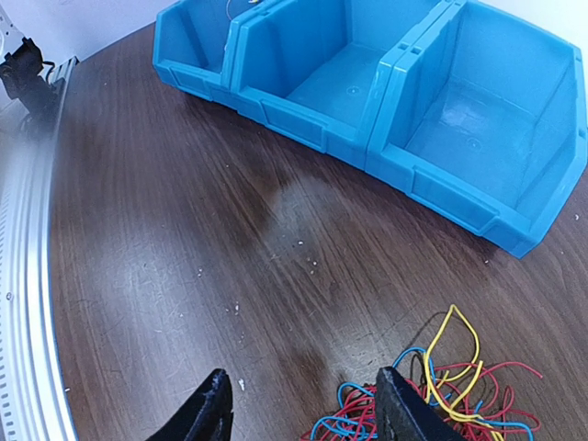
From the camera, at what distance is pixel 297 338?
223 millimetres

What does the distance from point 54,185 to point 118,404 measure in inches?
12.16

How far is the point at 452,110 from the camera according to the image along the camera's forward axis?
313 millimetres

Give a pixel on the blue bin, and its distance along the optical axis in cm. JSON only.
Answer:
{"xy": [478, 216], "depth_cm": 20.9}

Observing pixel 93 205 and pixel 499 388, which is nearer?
pixel 499 388

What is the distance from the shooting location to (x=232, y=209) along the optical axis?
0.936ft

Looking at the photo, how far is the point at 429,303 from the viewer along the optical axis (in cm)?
22.3

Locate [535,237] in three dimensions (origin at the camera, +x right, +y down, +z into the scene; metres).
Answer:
(0.169, 0.014, 0.178)

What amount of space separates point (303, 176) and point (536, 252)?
0.23 meters

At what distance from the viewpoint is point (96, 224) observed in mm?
298

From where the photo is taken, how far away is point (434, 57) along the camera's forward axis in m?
0.23

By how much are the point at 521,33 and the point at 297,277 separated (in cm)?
35.0

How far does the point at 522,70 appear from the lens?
26.8 centimetres

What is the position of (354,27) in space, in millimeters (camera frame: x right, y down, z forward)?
(77, -266, 374)

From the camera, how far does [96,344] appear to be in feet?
0.76

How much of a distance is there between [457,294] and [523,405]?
0.370 feet

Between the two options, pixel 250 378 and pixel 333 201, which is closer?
pixel 250 378

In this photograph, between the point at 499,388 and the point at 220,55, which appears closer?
the point at 499,388
